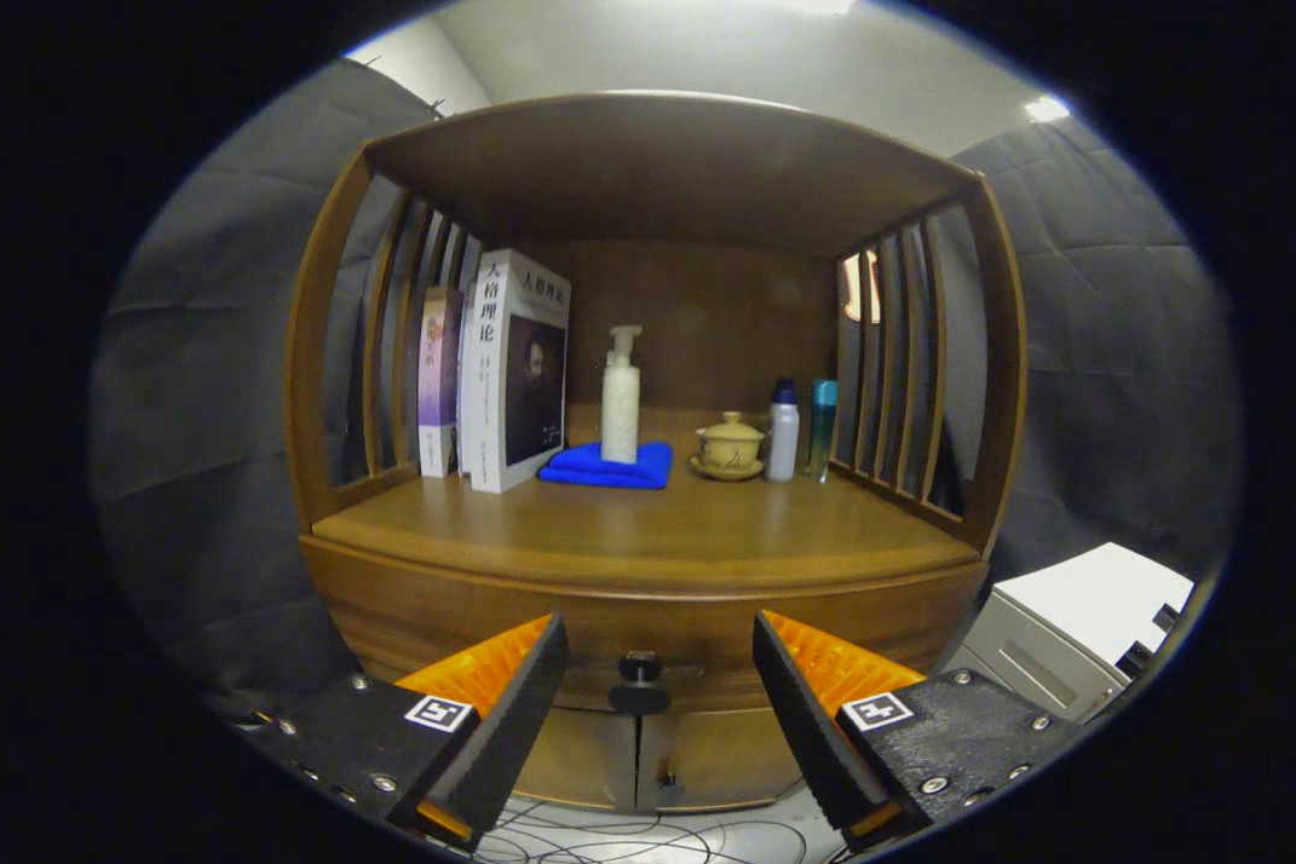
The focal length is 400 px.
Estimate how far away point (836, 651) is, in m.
0.10
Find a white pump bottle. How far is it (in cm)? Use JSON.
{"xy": [621, 397], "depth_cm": 44.8}
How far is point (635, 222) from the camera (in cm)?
43.5
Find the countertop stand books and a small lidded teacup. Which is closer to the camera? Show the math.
Countertop stand books: at (514, 369), depth: about 36.5 cm
Small lidded teacup: at (730, 445), depth: about 44.3 cm
Depths: 36.5 < 44.3
Closer: countertop stand books
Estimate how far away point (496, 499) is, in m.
0.35
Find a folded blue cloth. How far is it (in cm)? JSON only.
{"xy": [606, 466], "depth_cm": 42.1}
